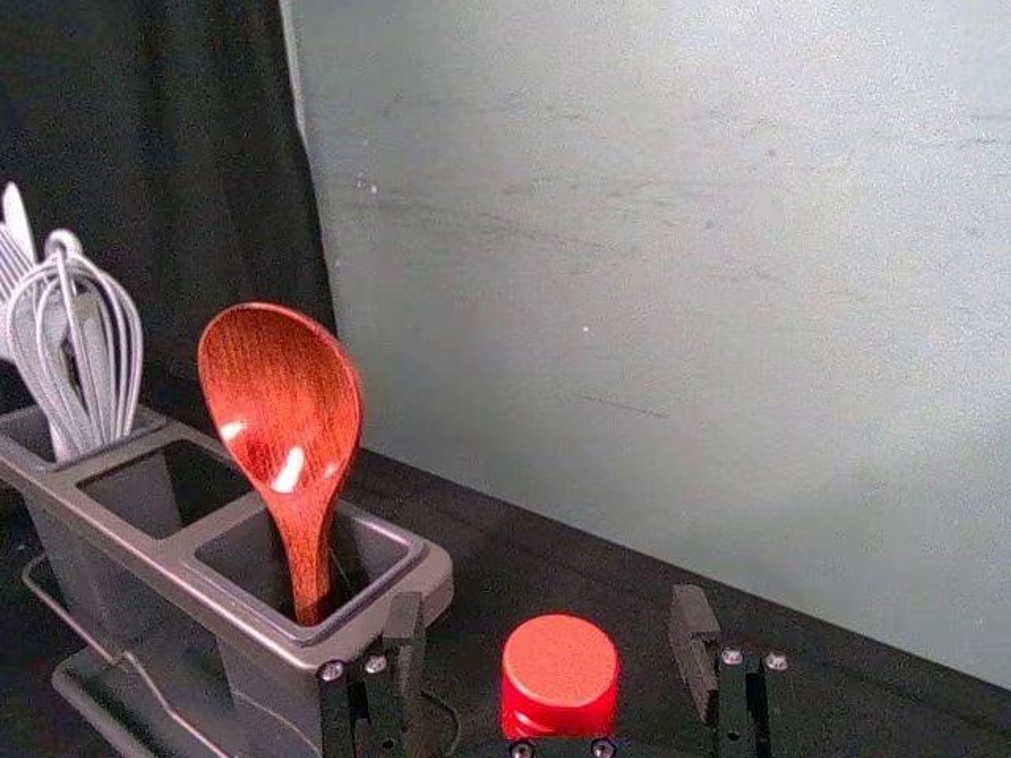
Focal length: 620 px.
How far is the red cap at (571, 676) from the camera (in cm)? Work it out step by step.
Actual size ~ 2.9 cm
Edge pixels: (501, 676), (620, 676)
Apparent size = 620 - 501 = 119 px
Depth = focal length * actual size / apparent size = 620 * 2.9 / 119 = 15.1 cm
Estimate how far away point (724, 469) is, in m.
0.71
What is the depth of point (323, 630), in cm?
17.2
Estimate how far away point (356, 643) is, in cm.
17.1
